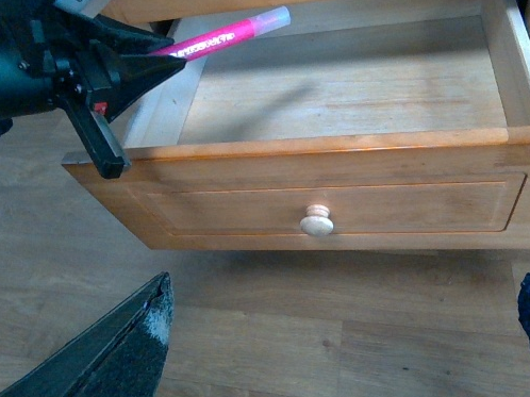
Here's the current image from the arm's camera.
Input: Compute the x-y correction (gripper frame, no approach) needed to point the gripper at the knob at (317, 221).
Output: Move the gripper 2 mm right and 109 mm down.
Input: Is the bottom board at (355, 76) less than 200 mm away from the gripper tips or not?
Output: no
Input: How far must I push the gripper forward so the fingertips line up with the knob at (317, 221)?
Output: Looks like 183 mm.
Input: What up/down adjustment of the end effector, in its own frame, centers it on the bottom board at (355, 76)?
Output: Go 57 mm down.
